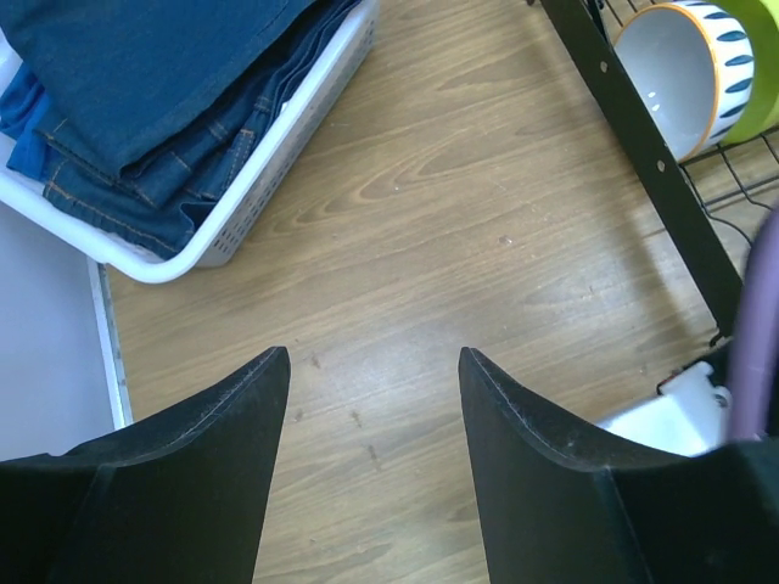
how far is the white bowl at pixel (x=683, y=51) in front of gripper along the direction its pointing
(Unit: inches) approximately 10.6in
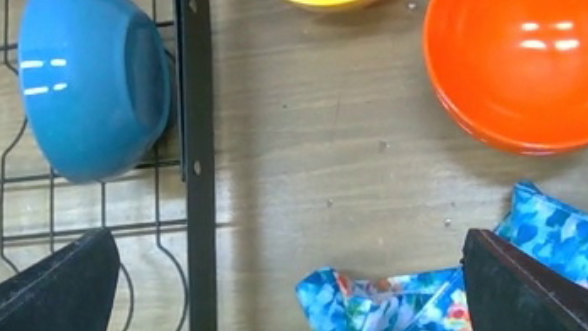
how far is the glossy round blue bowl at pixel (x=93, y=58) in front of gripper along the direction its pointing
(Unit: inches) approximately 6.7in
